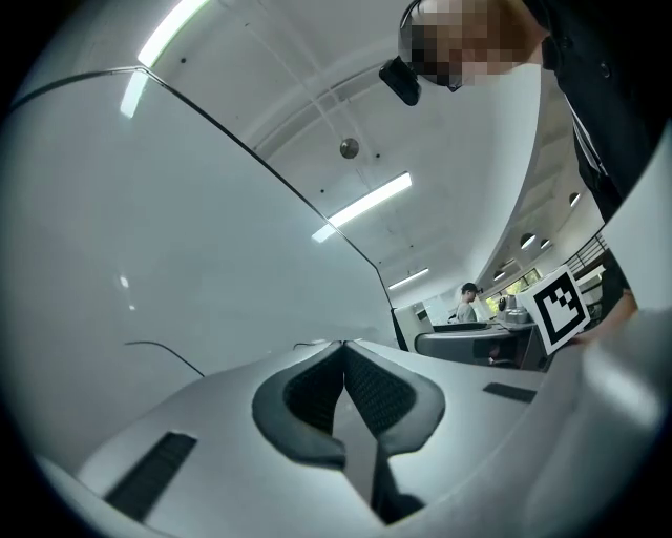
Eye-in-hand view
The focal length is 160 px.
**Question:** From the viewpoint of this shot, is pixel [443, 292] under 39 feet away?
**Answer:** Yep

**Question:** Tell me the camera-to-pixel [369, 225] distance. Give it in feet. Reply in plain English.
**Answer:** It's roughly 11.2 feet from the lens.

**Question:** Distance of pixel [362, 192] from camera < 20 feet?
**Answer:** Yep

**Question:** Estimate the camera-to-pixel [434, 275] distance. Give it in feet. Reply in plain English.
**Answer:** About 16.5 feet from the camera.

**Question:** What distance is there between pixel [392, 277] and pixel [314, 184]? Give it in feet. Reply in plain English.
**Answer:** About 15.0 feet.

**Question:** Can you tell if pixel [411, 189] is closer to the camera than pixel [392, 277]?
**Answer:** Yep

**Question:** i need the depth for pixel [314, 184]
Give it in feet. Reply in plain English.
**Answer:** I'd estimate 7.8 feet.

